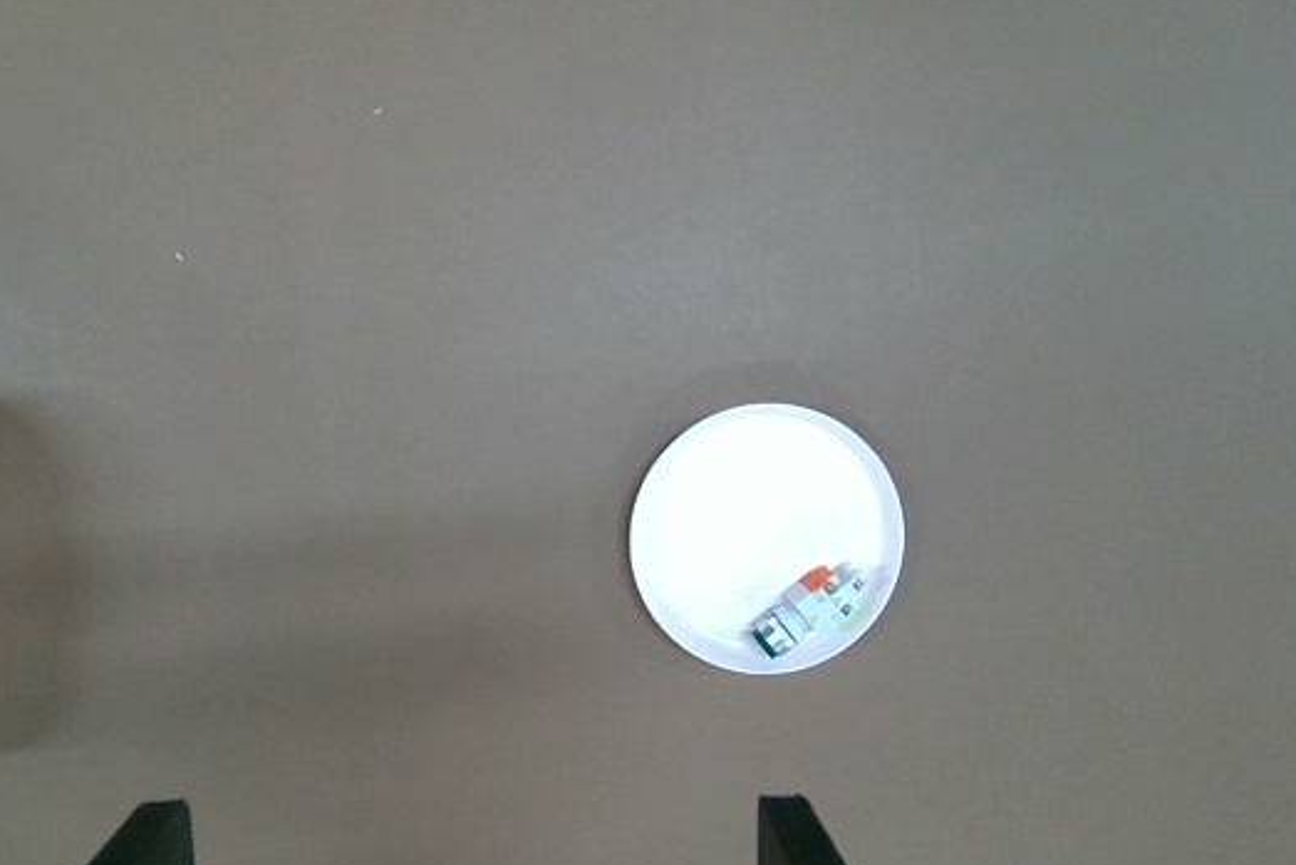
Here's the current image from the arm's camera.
the small white plate broader than 9 cm
(Y/N) Y
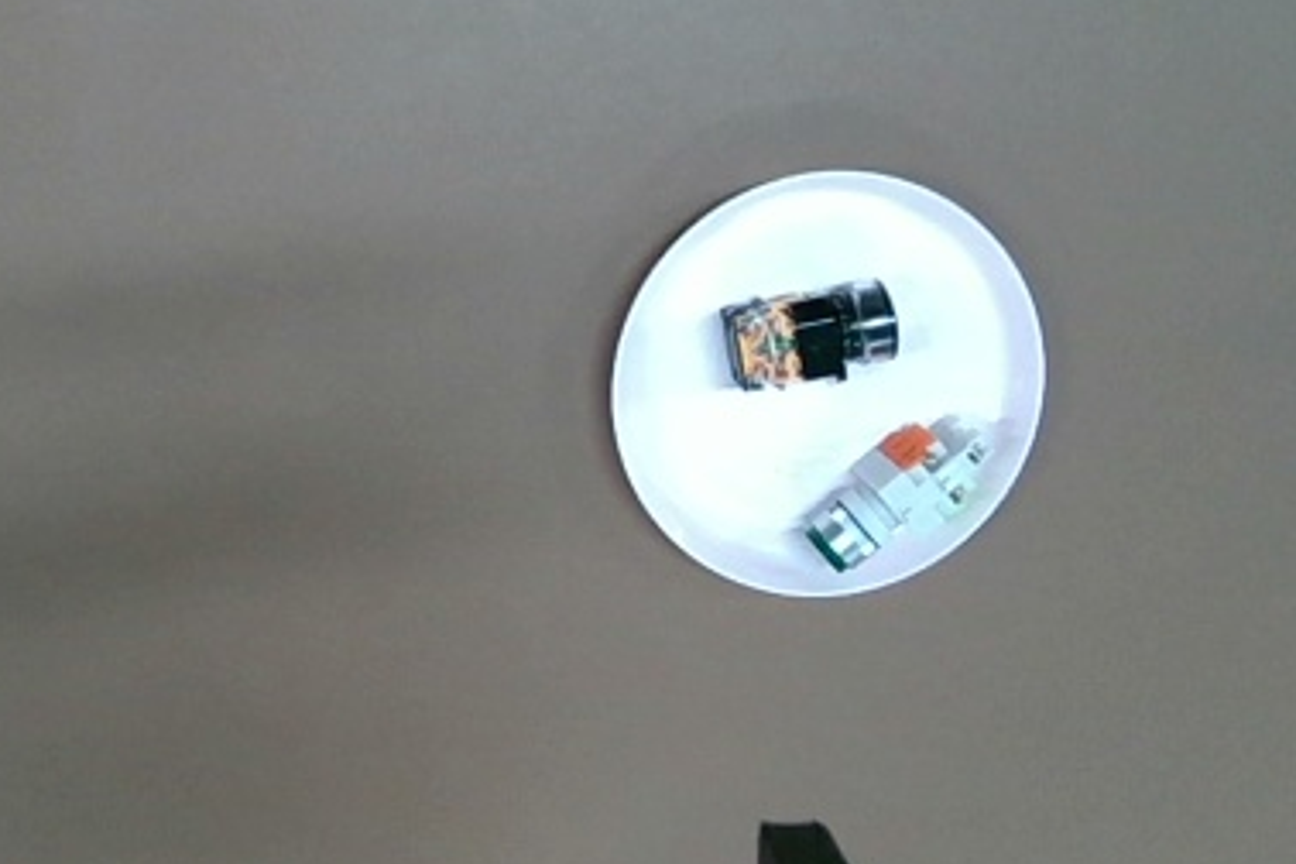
the white plate at [732, 468] broader than 39 cm
(Y/N) N
